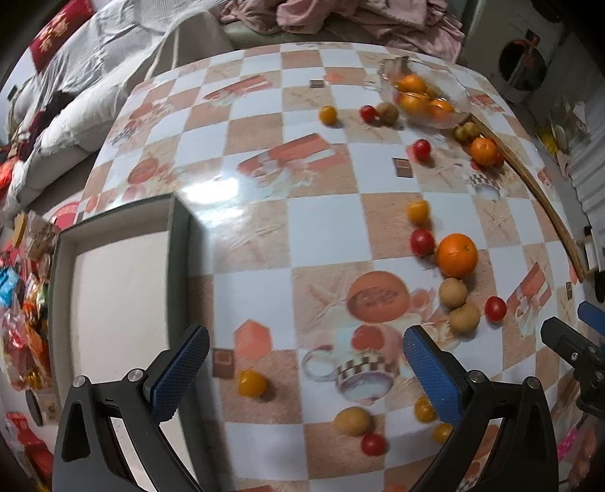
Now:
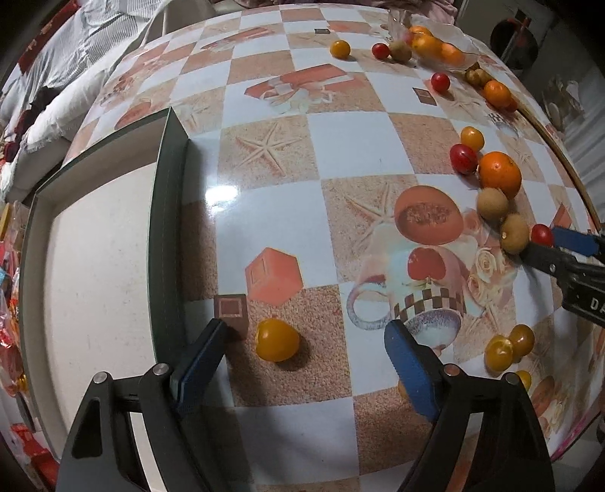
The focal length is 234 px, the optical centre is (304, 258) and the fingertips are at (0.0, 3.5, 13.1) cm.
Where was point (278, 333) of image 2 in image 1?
[253, 378]
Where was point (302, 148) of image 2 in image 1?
[280, 236]
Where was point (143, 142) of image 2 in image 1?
[153, 213]
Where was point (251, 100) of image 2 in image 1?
[242, 179]
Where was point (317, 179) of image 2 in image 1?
[288, 268]
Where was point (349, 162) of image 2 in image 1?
[316, 252]
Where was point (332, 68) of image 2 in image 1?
[317, 139]
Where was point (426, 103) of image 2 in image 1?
[402, 176]
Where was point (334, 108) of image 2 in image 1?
[312, 191]
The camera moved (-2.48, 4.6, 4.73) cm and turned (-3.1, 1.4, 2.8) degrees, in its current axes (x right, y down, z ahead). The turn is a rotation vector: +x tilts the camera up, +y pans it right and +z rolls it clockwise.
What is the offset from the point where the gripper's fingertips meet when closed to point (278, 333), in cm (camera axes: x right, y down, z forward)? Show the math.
In image 1: (253, 378)
Lens distortion: too large to triangulate
Depth by eye ≈ 10.3 cm
Right of the camera = (x - centre x) * depth / focal length = (278 - 304) * 10.3 / 234 = -1.1 cm
Down from the camera = (y - centre y) * depth / focal length = (333 - 258) * 10.3 / 234 = 3.3 cm
From the fingertips = (right, down, depth) - fingertips = (-1.1, 3.3, 10.3) - (0.0, 3.5, 13.1) = (-1.1, -0.2, -2.8) cm
Would closing now pinch that exact spot? maybe
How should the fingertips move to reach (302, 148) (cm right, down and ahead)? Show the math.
In image 1: (280, 236)
Lens distortion: too large to triangulate
Depth by eye ≈ 14.4 cm
Right of the camera ≈ -0.2 cm
Down from the camera ≈ -7.4 cm
From the fingertips = (right, down, depth) - fingertips = (-0.2, -7.4, 14.4) - (0.0, 3.5, 13.1) = (-0.2, -10.9, 1.3) cm
Would closing now pinch that exact spot? no
